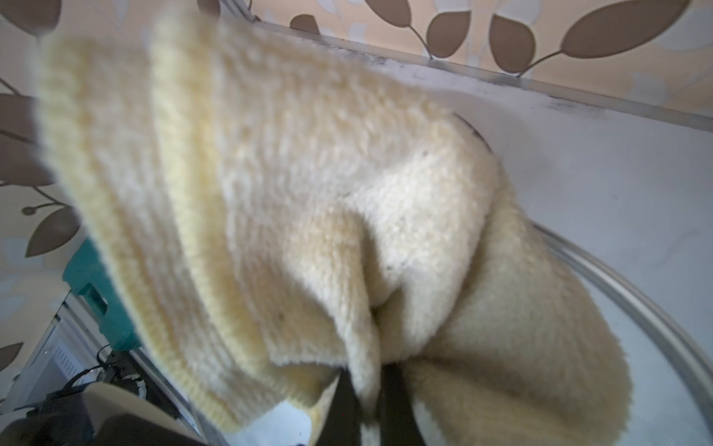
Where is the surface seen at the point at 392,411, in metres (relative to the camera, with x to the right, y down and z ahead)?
(0.008, 0.047, 0.065)

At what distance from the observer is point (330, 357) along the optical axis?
7.7 centimetres

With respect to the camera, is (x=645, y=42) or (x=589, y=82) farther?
(x=589, y=82)

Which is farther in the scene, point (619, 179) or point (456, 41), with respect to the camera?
point (456, 41)

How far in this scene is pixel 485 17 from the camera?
0.36 metres

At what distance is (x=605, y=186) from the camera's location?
34.6 cm

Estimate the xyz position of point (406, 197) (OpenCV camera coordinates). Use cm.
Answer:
(1.1, -0.5, 5.9)

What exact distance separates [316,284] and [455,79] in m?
0.48

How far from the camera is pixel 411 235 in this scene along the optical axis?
64 mm

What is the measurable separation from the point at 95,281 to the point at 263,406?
2.121 ft

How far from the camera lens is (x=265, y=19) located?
1.874 ft

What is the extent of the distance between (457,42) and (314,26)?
29.1cm

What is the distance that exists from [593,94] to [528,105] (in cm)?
9.3

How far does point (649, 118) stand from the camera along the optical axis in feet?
1.16

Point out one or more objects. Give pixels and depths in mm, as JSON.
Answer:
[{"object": "pale yellow cloth", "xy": [308, 192], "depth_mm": 55}]

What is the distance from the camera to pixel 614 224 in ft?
1.09

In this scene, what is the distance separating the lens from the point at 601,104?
37.3 cm

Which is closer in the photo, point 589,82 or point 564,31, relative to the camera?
point 564,31
